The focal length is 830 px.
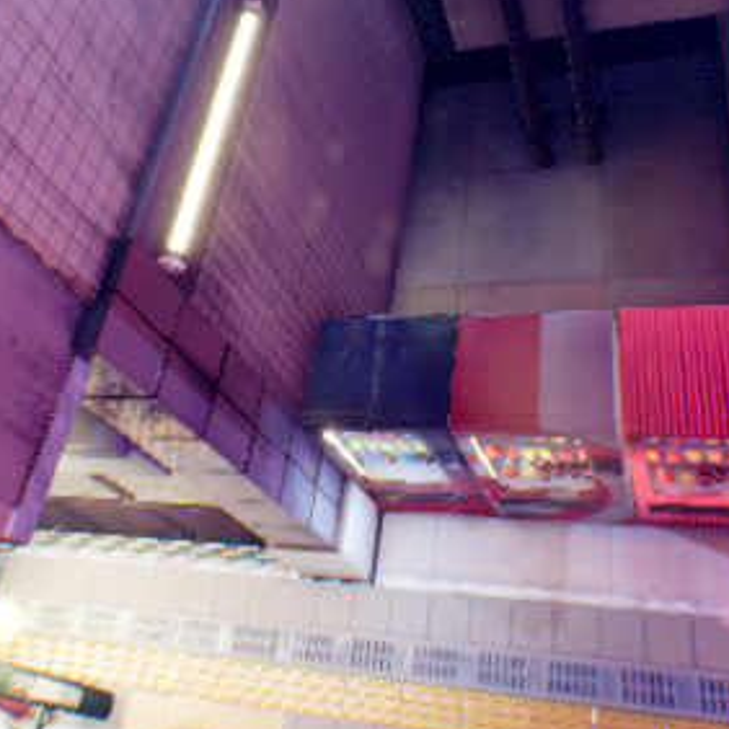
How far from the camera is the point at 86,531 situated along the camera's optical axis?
887 cm

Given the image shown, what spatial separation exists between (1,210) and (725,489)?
17.6 ft

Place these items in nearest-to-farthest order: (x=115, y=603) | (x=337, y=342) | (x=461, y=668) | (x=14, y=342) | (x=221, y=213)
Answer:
1. (x=14, y=342)
2. (x=221, y=213)
3. (x=337, y=342)
4. (x=461, y=668)
5. (x=115, y=603)

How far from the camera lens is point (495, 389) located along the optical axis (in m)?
5.92

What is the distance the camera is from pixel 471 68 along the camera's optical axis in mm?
10280

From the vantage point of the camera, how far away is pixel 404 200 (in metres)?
9.56

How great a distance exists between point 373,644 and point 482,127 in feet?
19.1

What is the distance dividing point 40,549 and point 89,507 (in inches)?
56.6

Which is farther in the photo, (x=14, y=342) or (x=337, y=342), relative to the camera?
(x=337, y=342)

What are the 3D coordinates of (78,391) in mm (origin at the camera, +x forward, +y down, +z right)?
(4248, 109, -1455)

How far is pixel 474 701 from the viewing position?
713 cm

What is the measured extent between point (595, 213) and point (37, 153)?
21.0ft

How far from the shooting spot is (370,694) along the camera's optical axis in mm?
7388

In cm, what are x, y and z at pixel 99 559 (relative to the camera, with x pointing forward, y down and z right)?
(876, 189, -269)

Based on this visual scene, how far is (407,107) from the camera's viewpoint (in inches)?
383

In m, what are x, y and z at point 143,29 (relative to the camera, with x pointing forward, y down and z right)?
(4.58, -1.98, -1.30)

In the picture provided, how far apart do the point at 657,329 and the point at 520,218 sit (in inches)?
140

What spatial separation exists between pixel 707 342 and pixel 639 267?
9.44 ft

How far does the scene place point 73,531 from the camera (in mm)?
8964

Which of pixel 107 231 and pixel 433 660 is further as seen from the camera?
pixel 433 660

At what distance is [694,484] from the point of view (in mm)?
6502

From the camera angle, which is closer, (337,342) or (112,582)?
(337,342)

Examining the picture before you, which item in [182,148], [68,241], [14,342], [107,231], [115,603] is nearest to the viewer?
[14,342]
